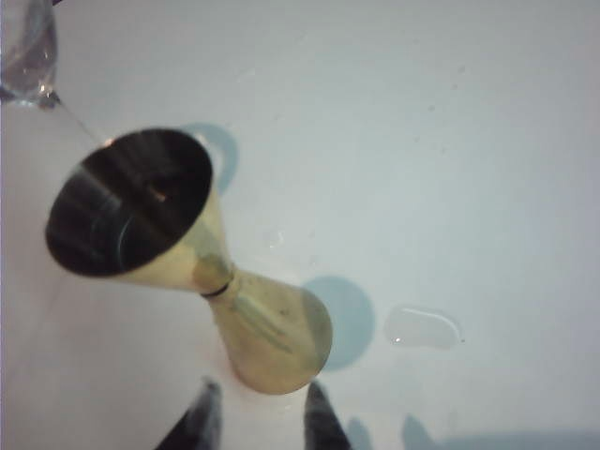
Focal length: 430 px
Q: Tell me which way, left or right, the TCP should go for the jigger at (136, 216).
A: Easy: left.
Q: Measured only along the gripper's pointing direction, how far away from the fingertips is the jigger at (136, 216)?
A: About 39 mm.
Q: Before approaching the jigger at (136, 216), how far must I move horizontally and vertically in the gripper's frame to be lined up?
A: It's 39 mm to the left and 21 mm up in the gripper's frame.
